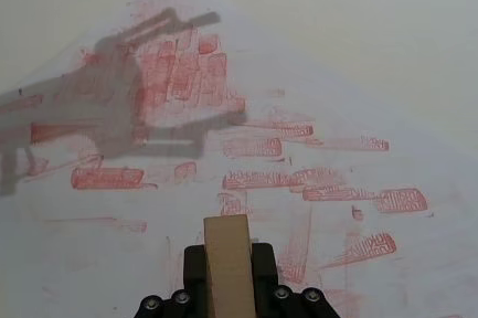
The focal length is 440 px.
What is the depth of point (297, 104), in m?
0.22
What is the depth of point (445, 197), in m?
0.18
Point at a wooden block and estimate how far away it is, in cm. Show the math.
Location: (226, 239)
Edge pixels: (209, 282), (252, 279)
Size in the image = √((252 - 209)² + (282 - 279)²) = 43 px
Physical size ≈ 1.5 cm
Depth = focal length · physical size / size in the image = 440 · 1.5 / 43 = 15.3 cm
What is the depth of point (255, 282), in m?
0.15
